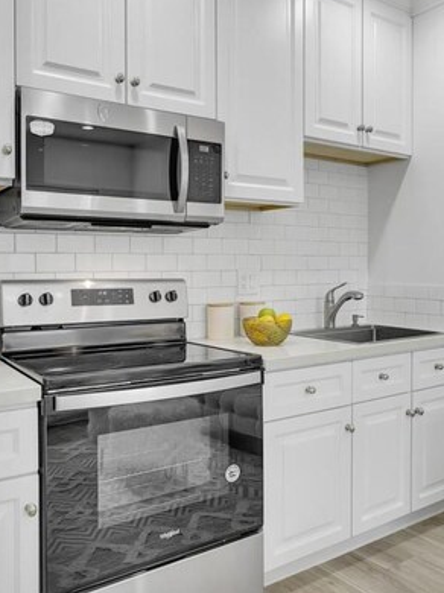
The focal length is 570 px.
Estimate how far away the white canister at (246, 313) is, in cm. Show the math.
Edge pixels: (263, 301), (238, 335)
Real size ≈ 20.0 cm
Size in the image = √((263 - 238)² + (335 - 301)²) = 42 px
Distance from the camera = focal length × real size / size in the image = 570 × 20.0 / 42 = 271.4 cm
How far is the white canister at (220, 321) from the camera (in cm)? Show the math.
Edge pixels: (220, 302), (220, 340)
Real size ≈ 17.3 cm
Size in the image = 340 - 302 = 38 px
Distance from the camera = focal length × real size / size in the image = 570 × 17.3 / 38 = 259.5 cm
